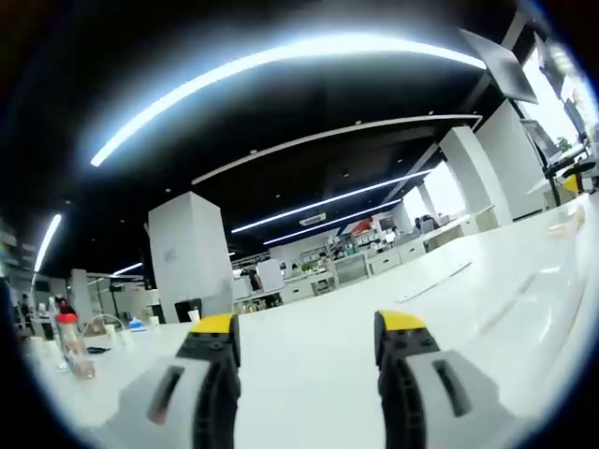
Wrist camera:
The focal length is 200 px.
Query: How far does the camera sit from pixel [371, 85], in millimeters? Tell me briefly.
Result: From the lens, pixel [371, 85] is about 2063 mm away.
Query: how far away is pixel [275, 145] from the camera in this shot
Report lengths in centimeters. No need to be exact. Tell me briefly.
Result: Seen from the camera, pixel [275, 145] lies at a depth of 278 cm.
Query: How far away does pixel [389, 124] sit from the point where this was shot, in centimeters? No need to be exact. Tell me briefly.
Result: Looking through the camera, pixel [389, 124] is about 296 cm away.
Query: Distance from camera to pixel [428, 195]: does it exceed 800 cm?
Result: No.
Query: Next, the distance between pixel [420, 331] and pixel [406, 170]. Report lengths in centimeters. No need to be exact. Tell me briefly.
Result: The distance of pixel [420, 331] from pixel [406, 170] is about 589 cm.
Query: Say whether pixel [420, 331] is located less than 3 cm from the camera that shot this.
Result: No.
